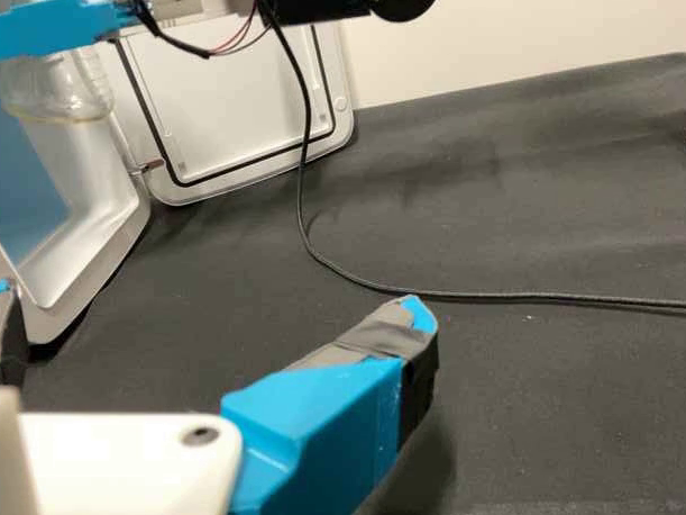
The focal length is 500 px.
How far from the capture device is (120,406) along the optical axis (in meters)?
0.306

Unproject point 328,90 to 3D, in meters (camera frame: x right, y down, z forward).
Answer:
(-0.018, -0.200, 0.608)

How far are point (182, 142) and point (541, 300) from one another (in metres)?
0.424

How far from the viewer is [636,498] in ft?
0.620

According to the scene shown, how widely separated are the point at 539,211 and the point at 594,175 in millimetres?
71

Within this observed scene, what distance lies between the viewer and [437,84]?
71.7 cm

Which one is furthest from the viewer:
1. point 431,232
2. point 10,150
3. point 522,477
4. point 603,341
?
point 10,150

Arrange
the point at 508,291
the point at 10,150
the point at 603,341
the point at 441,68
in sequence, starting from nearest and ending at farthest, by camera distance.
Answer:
the point at 603,341
the point at 508,291
the point at 10,150
the point at 441,68

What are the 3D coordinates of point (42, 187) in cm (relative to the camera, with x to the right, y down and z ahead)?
(-30.8, -7.2, 51.9)

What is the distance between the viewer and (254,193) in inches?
22.63

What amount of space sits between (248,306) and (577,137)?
358 mm

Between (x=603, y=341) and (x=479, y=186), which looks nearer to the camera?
(x=603, y=341)

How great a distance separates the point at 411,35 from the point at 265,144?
0.261 metres

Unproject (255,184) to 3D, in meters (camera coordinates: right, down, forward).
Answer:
(-0.105, -0.087, 0.600)

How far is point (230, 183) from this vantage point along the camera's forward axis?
0.594m

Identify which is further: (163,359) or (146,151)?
(146,151)

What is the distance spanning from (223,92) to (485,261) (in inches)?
14.44

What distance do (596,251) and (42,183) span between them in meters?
0.514

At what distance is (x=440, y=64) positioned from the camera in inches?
27.69

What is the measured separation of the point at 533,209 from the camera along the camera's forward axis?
394 millimetres

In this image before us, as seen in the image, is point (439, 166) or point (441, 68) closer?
point (439, 166)

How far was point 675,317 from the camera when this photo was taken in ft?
0.864

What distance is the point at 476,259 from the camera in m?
0.352
